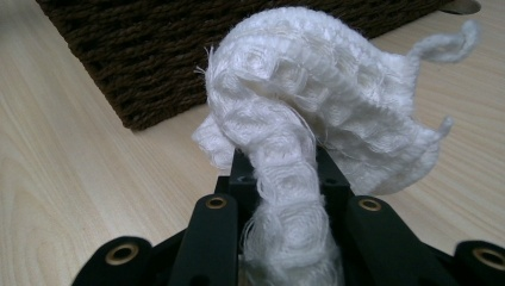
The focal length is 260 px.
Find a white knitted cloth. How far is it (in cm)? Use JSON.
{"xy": [305, 86], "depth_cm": 8.1}
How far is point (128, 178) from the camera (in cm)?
18.6
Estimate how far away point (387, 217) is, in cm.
6.5
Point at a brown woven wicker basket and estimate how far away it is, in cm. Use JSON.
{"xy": [137, 39], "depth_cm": 16.5}
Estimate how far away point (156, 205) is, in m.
0.171
